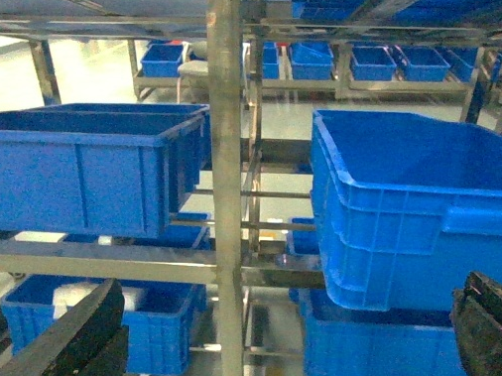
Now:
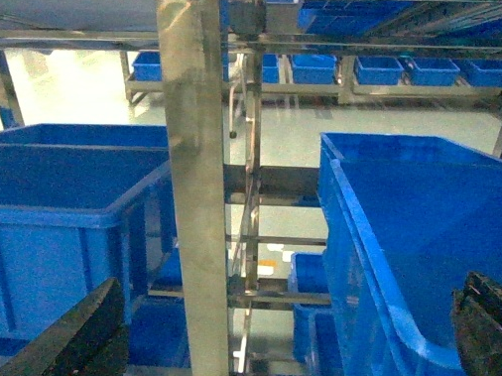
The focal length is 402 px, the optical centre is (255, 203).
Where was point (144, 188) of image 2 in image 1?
[178, 129]
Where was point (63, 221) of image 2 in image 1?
[129, 142]
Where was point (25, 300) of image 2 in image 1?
[96, 203]
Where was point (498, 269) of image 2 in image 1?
hidden
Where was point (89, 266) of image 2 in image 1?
[143, 177]
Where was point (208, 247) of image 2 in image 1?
[230, 144]
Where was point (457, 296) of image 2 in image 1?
on the gripper
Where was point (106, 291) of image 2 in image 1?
on the gripper
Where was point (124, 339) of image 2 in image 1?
on the gripper
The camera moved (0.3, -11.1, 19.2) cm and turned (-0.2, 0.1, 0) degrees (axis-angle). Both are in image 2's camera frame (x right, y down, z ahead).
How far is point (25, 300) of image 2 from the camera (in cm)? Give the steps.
In image 1: (96, 203)
Lens distortion: small
Without the rotation = (96, 203) rotated by (0.2, -0.1, 0) degrees = (95, 202)
Parallax in y = 202 − 300 = -98 px
Pixels from centre = 202 − 203 = -1 px
Depth = (focal length × move down − pixels from centre × move ahead) / parallax = (402 × (-11.1) − (-1) × 19.2) / (-98) = (-4462.2 − (-19.2)) / (-98) = -4443 / (-98) = 45.3 cm
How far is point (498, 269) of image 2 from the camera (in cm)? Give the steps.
In image 1: hidden, so can't triangulate
Depth ≈ 62.9 cm
